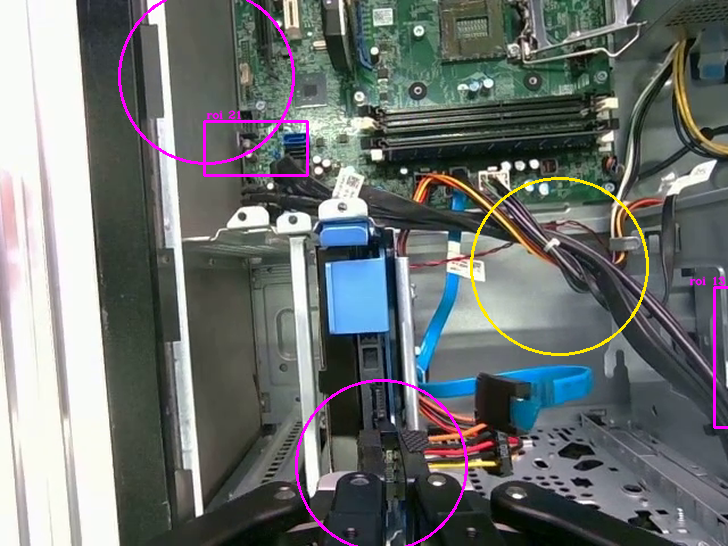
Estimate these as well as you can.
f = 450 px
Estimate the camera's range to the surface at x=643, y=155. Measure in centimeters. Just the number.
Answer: 29.6
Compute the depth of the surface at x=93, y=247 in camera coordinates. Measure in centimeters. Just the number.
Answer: 14.8
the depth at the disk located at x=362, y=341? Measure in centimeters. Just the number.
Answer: 16.6
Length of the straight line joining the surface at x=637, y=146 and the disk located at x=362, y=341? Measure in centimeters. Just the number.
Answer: 24.1
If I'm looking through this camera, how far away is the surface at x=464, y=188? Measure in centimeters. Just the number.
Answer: 25.2
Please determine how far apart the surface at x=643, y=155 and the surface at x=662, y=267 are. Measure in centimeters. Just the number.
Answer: 10.9
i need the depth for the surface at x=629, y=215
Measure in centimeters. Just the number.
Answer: 27.0
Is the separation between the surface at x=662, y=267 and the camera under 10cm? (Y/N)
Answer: N
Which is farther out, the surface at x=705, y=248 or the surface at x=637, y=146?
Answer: surface at x=637, y=146
